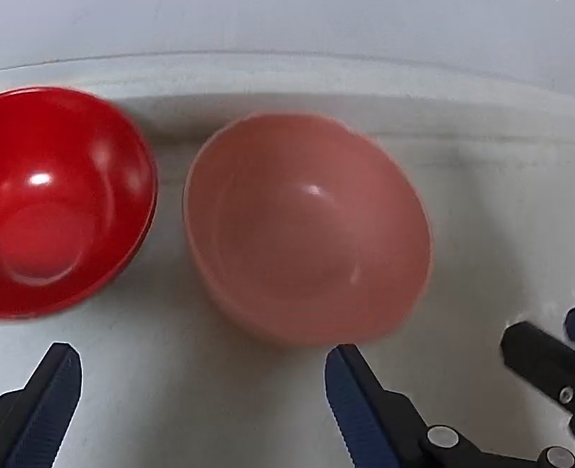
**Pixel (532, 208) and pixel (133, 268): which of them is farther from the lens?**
pixel (532, 208)

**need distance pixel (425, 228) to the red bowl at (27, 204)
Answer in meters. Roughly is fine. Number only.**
0.20

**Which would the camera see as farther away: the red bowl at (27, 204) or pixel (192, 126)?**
pixel (192, 126)

